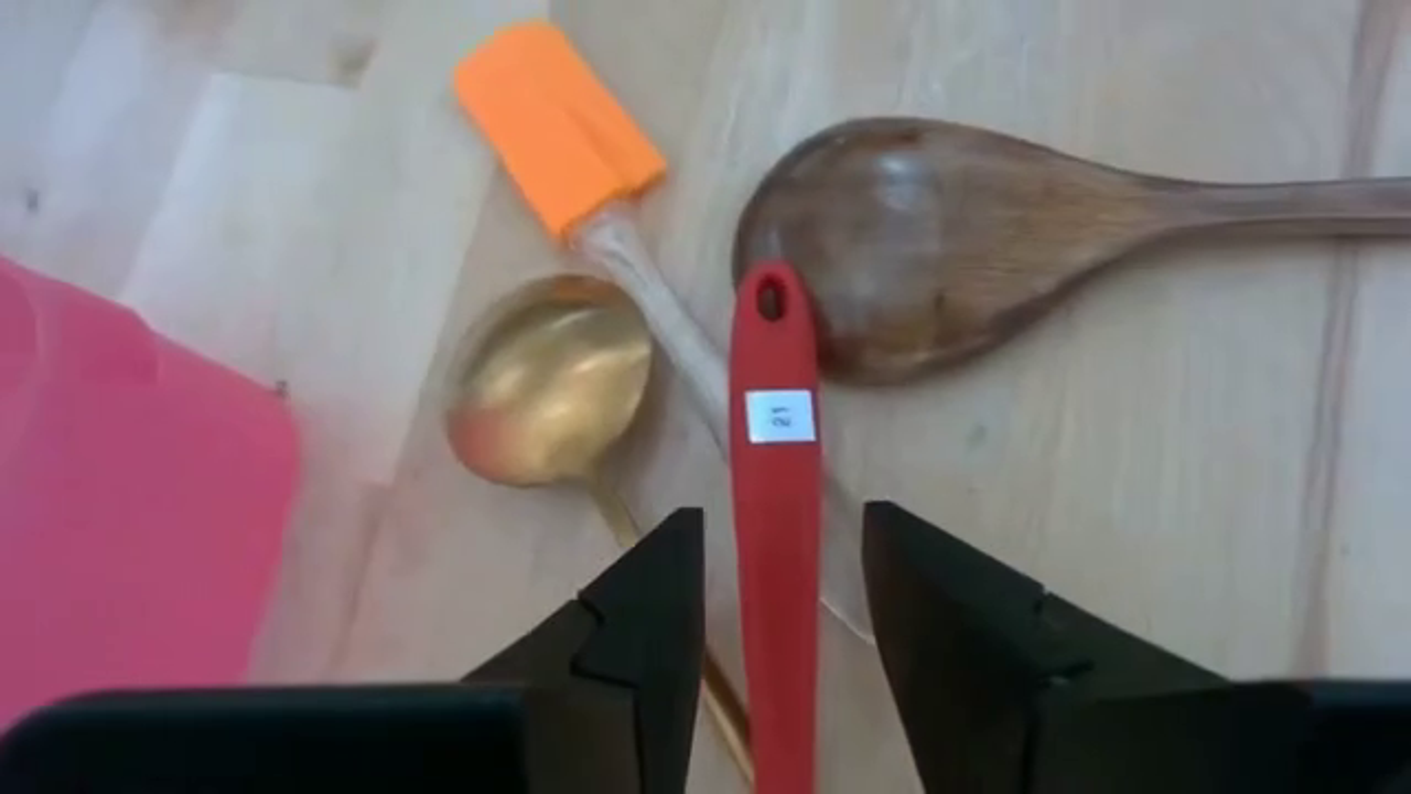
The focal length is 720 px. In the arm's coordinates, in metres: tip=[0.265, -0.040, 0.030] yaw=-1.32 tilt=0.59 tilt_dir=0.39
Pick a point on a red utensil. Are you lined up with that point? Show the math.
Red utensil: at (777, 451)
Where the gripper would land: (778, 536)
Gap right in the image ~ 0.001 m
Gap up in the image ~ 0.015 m
Image right, in the arm's axes = (cos(yaw), sin(yaw)) = (cos(-1.32), sin(-1.32)) = (0.248, -0.969)
Image up, in the arm's axes = (-sin(yaw), cos(yaw)) = (0.969, 0.248)
Move = gap right * image right + gap up * image up = 0.001 * (0.248, -0.969) + 0.015 * (0.969, 0.248) = (0.015, 0.003) m
Target = tip + move = (0.265, -0.040) + (0.015, 0.003) = (0.280, -0.037) m
Distance to move = sqrt(0.015**2 + 0.003**2) = 0.015 m
Lined up (within 0.02 m)? 0.015 < 0.02, so yes
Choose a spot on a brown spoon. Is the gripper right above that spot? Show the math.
Brown spoon: at (942, 223)
Where the gripper would land: (778, 536)
Gap right in the image ~ 0.036 m
Gap up in the image ~ 0.064 m
Image right, in the arm's axes = (cos(yaw), sin(yaw)) = (cos(-1.32), sin(-1.32)) = (0.248, -0.969)
Image up, in the arm's axes = (-sin(yaw), cos(yaw)) = (0.969, 0.248)
Move = gap right * image right + gap up * image up = 0.036 * (0.248, -0.969) + 0.064 * (0.969, 0.248) = (0.071, -0.019) m
Target = tip + move = (0.265, -0.040) + (0.071, -0.019) = (0.336, -0.059) m
Distance to move = sqrt(0.071**2 + (-0.019)**2) = 0.073 m
Lined up (within 0.02 m)? 0.073 >= 0.02, so no
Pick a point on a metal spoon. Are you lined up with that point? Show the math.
Metal spoon: at (556, 362)
Where the gripper would land: (778, 536)
Gap right in the image ~ -0.049 m
Gap up in the image ~ 0.040 m
Image right, in the arm's axes = (cos(yaw), sin(yaw)) = (cos(-1.32), sin(-1.32)) = (0.248, -0.969)
Image up, in the arm's axes = (-sin(yaw), cos(yaw)) = (0.969, 0.248)
Move = gap right * image right + gap up * image up = -0.049 * (0.248, -0.969) + 0.040 * (0.969, 0.248) = (0.027, 0.057) m
Target = tip + move = (0.265, -0.040) + (0.027, 0.057) = (0.292, 0.017) m
Distance to move = sqrt(0.027**2 + 0.057**2) = 0.063 m
Lined up (within 0.02 m)? 0.063 >= 0.02, so no
